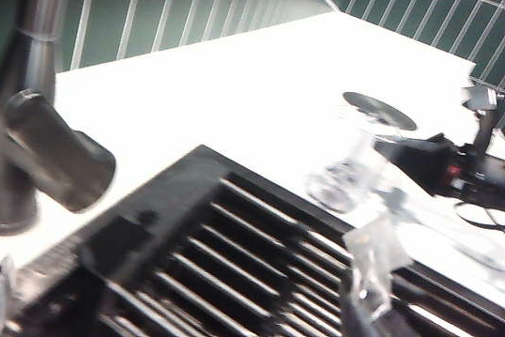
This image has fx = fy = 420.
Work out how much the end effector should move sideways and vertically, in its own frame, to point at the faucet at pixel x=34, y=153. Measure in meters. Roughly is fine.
Left: 0.08 meters, down: 0.04 meters.
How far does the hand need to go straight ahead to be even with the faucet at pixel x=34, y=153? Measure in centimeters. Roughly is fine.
Approx. 11 centimeters.
